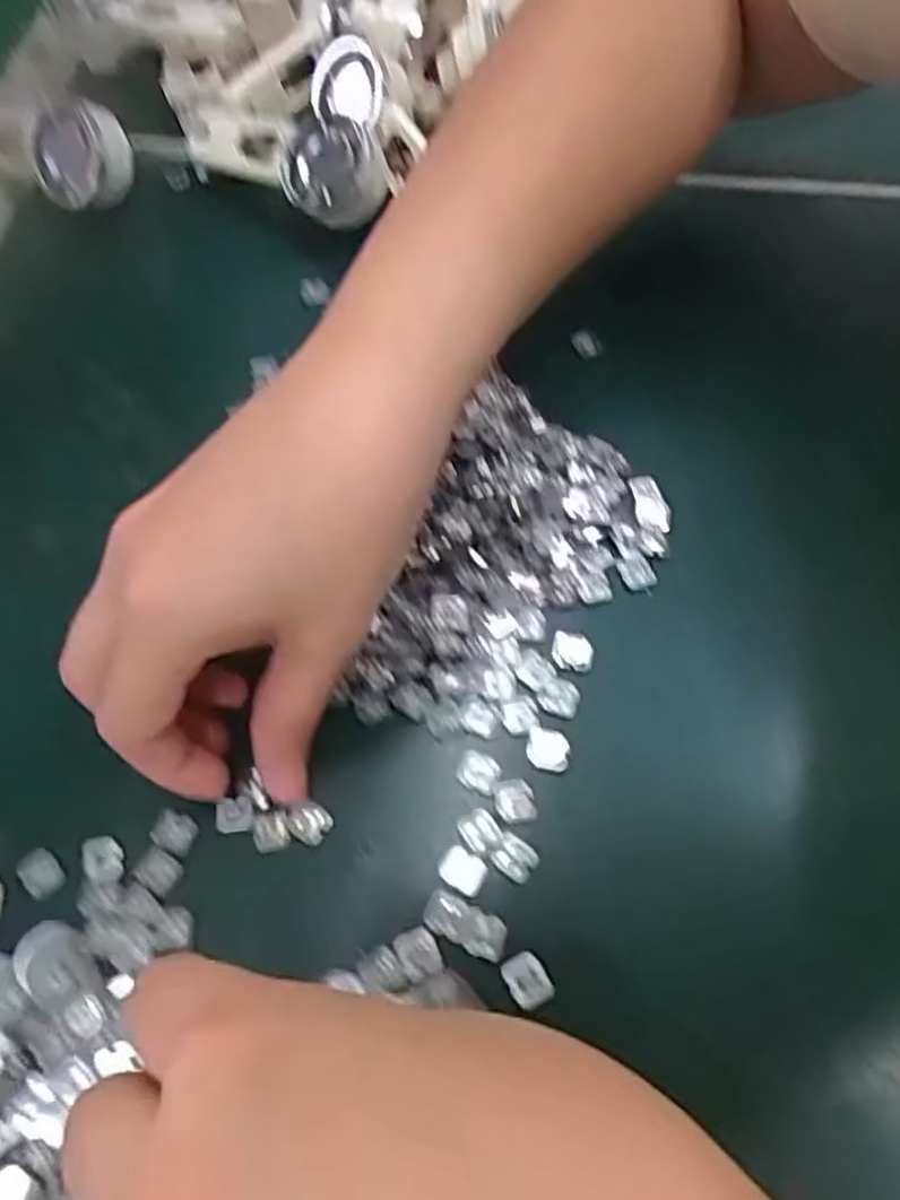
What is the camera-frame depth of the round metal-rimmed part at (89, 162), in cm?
36.5
